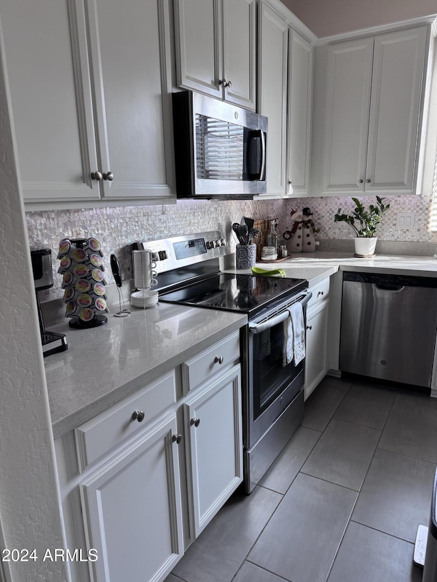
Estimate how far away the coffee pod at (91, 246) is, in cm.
153.8
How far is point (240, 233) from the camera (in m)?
2.646
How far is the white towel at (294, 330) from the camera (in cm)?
210.9
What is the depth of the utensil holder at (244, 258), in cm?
266.0
